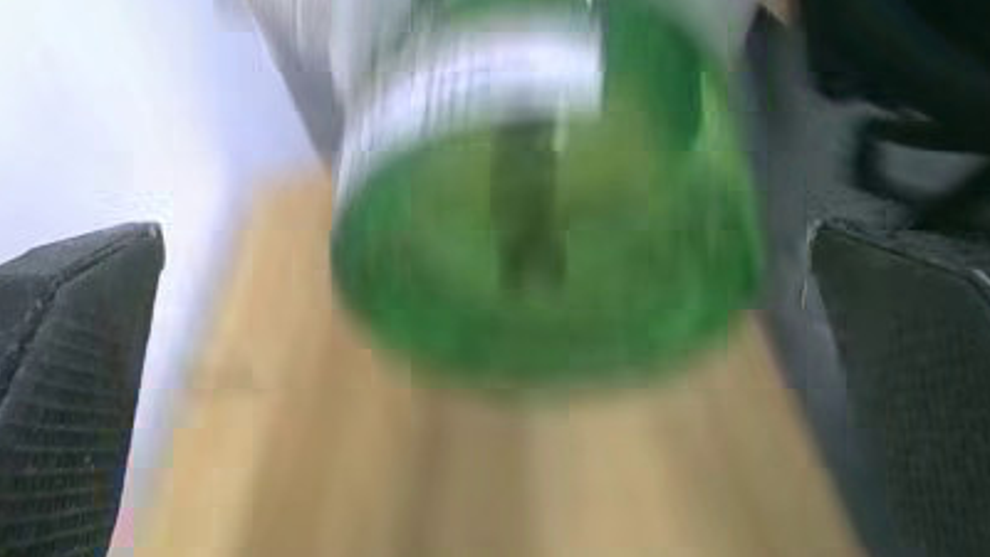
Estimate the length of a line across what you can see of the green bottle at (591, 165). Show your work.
Real size ≈ 4.7 cm
Edges: (335, 223), (739, 133)
Apparent size = √((739 − 335)² + (223 − 133)²) = 414 px
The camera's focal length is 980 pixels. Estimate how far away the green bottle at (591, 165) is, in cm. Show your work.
Distance = focal length × real size / apparent size = 980 × 4.7 / 414 = 11.1 cm
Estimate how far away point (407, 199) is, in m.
0.109
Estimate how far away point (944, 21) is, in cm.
94.7
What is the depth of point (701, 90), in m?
0.110
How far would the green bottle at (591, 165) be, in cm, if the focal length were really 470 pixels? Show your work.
Distance = focal length × real size / apparent size = 470 × 4.7 / 414 = 5.3 cm
